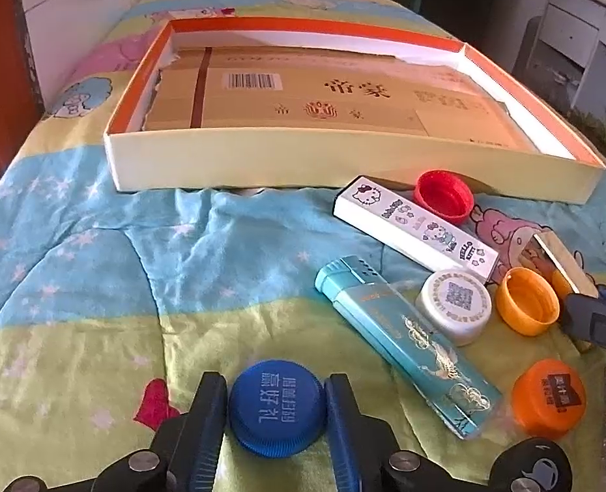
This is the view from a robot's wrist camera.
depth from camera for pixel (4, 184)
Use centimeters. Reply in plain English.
Along the camera's viewing axis, pixel (4, 184) is 18.6 centimeters out.
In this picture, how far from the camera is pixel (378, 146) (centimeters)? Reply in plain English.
The camera is separated from pixel (378, 146) by 18.7 centimeters.
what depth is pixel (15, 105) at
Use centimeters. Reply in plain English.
Pixel (15, 105) has a depth from the camera of 24.2 centimeters.
